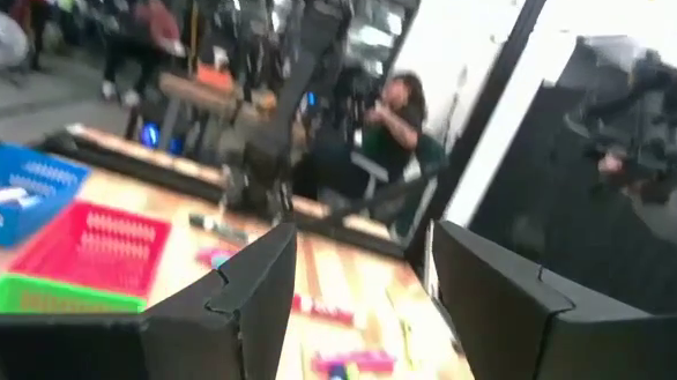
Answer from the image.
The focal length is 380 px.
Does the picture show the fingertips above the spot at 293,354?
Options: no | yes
yes
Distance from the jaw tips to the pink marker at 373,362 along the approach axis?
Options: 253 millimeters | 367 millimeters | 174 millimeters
253 millimeters
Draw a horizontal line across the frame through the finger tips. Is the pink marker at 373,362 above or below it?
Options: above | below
below
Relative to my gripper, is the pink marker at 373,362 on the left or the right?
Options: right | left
right
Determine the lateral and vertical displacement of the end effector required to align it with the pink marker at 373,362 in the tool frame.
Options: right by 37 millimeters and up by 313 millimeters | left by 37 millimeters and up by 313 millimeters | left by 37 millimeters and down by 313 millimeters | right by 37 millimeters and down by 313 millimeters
right by 37 millimeters and down by 313 millimeters
